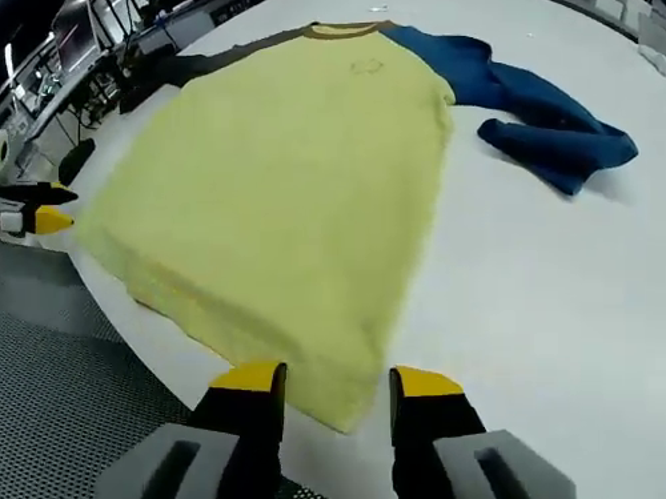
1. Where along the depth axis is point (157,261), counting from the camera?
17.6cm
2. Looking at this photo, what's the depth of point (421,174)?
16.6cm
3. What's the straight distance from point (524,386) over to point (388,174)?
14.5cm
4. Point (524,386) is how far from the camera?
10.1cm
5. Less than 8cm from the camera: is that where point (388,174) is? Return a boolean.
False
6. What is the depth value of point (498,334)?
11.7cm
